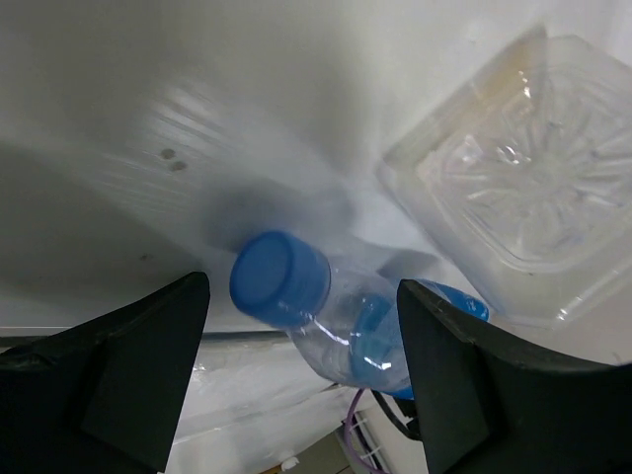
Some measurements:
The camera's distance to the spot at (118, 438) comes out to 0.085 m.
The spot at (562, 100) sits 0.125 m from the camera.
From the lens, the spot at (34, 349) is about 0.075 m away.
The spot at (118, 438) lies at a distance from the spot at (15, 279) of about 0.057 m.
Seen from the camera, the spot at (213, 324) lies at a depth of 0.188 m.
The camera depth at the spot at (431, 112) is 0.143 m.
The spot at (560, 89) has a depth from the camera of 0.126 m.
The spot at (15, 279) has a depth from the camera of 0.107 m.
